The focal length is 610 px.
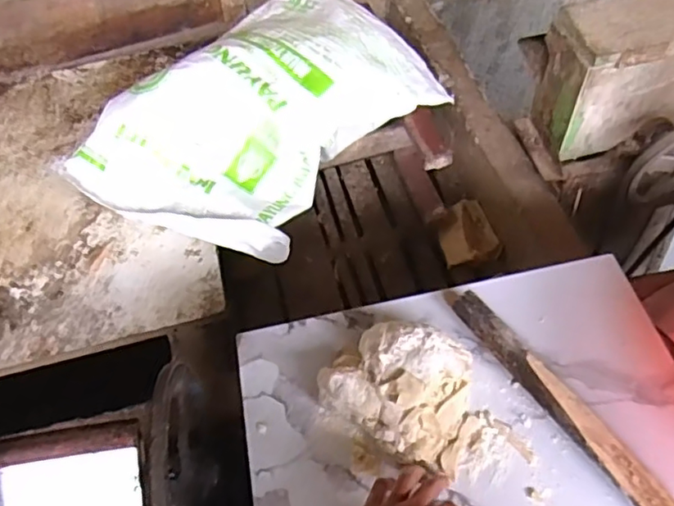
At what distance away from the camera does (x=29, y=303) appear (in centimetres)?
104.5

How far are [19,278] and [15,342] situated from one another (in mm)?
132

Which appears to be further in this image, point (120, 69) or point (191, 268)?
point (120, 69)

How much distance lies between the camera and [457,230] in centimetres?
124.9

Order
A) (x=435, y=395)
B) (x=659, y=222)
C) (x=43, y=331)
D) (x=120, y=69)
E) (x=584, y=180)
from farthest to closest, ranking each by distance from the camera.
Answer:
(x=120, y=69)
(x=659, y=222)
(x=584, y=180)
(x=43, y=331)
(x=435, y=395)

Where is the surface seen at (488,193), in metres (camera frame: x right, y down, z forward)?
(0.303, -0.120, 1.222)

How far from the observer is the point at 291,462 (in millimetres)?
671

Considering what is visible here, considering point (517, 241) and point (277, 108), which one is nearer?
point (277, 108)

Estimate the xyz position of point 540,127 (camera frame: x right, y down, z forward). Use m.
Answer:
(0.374, -0.231, 1.125)

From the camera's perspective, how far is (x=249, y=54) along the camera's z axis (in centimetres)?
109.5

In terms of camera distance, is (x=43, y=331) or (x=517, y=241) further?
(x=517, y=241)

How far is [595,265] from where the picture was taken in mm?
774

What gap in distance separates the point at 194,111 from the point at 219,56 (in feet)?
0.382

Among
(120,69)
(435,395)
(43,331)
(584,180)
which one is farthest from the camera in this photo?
(120,69)

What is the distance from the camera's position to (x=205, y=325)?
3.415ft

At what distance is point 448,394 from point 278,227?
1.607ft

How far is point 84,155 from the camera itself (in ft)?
3.457

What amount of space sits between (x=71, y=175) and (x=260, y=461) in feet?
2.158

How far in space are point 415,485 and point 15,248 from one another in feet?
2.941

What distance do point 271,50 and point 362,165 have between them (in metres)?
0.399

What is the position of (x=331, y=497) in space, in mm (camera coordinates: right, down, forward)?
(-6, 257, 643)

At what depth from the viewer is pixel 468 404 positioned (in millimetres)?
692

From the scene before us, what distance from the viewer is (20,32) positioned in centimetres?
138.2
